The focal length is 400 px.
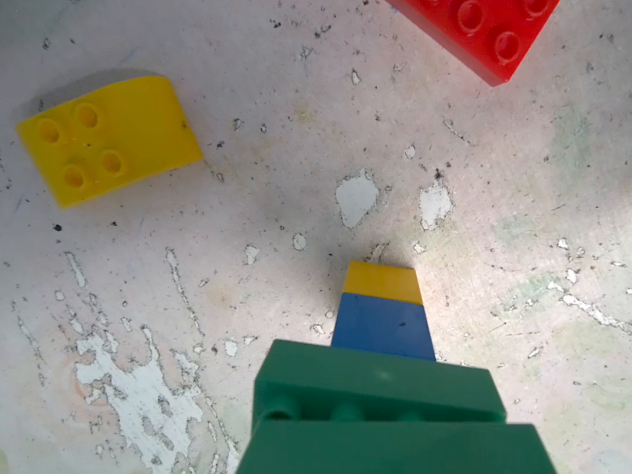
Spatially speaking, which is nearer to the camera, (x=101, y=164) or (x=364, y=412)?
(x=364, y=412)

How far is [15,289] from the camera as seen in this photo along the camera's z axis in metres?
0.216

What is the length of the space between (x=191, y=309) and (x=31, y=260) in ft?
0.237

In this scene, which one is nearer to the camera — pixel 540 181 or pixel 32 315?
pixel 540 181

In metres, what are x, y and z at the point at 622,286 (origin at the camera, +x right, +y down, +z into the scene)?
(0.148, 0.022, 0.165)

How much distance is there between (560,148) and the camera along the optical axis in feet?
0.513

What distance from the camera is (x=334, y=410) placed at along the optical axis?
0.257ft

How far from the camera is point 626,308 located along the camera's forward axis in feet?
0.550

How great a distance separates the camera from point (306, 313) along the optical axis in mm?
195

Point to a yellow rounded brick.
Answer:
(108, 140)

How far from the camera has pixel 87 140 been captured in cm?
17.2

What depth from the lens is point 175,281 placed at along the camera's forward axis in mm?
202

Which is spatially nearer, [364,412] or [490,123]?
[364,412]

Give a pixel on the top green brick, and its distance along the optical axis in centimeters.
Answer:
[394, 473], 6.3 centimeters

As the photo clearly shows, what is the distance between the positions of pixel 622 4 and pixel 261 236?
6.84 inches

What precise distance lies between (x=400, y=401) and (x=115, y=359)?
18.4 centimetres

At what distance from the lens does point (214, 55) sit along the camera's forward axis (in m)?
0.173

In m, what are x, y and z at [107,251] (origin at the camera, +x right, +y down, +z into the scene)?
(-0.091, 0.007, 0.203)

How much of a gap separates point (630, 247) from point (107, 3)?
0.239m
